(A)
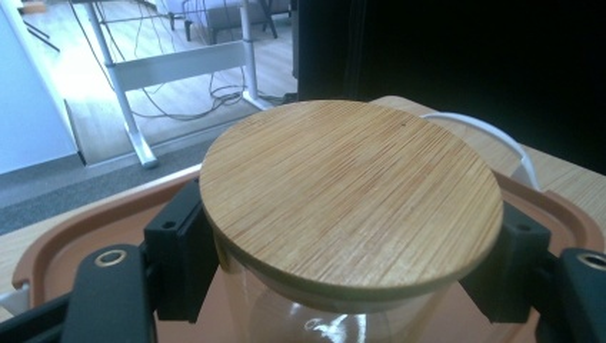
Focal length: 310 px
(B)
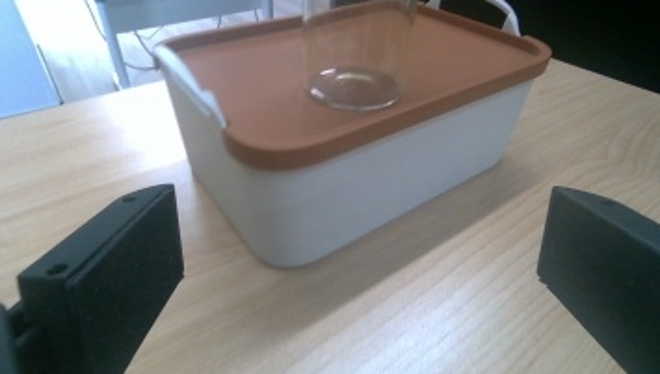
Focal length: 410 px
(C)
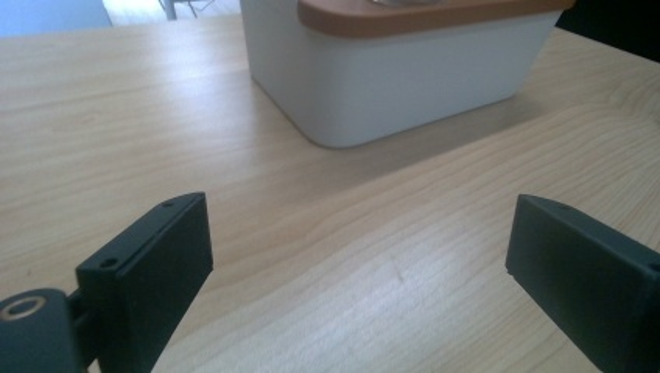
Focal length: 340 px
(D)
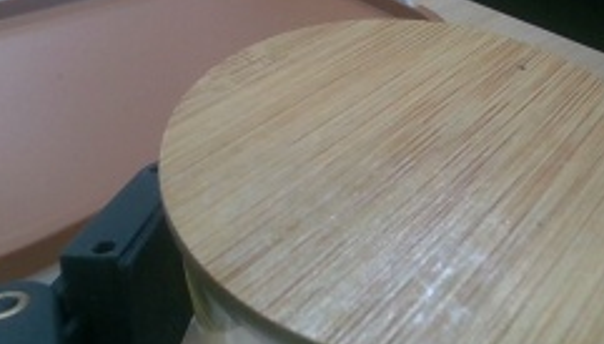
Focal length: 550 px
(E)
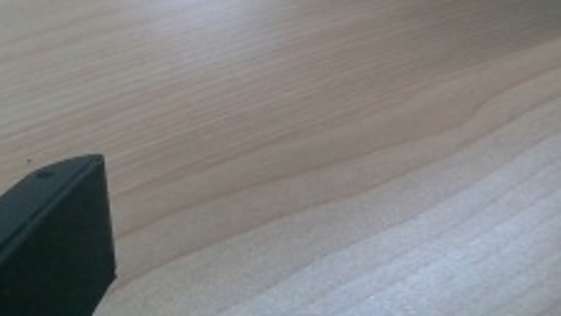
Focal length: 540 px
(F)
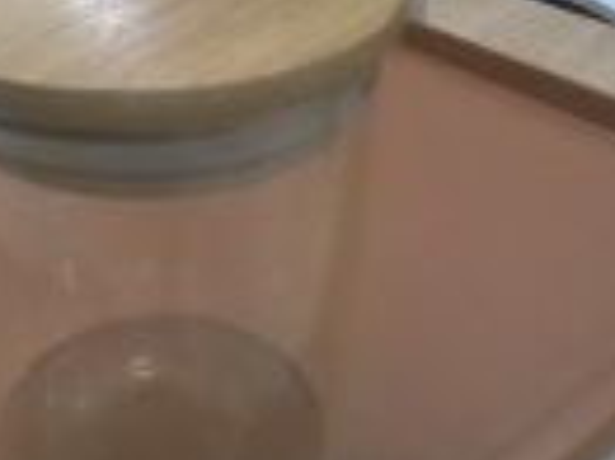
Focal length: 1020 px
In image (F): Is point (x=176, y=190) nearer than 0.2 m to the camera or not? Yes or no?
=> Yes
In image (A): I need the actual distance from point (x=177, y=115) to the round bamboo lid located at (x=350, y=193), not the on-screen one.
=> 2.02 m
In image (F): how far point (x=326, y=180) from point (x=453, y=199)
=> 0.12 m
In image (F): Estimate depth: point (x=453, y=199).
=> 0.24 m
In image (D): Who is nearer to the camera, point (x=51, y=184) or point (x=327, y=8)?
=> Point (x=51, y=184)
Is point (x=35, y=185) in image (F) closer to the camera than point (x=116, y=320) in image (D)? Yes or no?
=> No
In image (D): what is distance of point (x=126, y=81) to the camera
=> 0.25 m
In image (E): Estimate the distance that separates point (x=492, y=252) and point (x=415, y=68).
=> 0.07 m
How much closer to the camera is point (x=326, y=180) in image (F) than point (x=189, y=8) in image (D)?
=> 0.17 m
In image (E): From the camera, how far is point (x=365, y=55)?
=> 0.19 m
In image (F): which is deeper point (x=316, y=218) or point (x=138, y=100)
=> Point (x=316, y=218)
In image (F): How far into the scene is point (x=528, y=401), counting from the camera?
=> 0.19 m
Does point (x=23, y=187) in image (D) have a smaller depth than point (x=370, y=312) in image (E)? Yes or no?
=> No
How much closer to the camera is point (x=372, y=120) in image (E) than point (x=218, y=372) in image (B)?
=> 0.03 m
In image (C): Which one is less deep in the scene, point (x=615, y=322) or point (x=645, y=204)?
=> Point (x=615, y=322)
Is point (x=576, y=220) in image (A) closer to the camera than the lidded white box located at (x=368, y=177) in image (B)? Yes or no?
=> Yes
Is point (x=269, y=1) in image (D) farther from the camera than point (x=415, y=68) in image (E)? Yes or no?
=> Yes
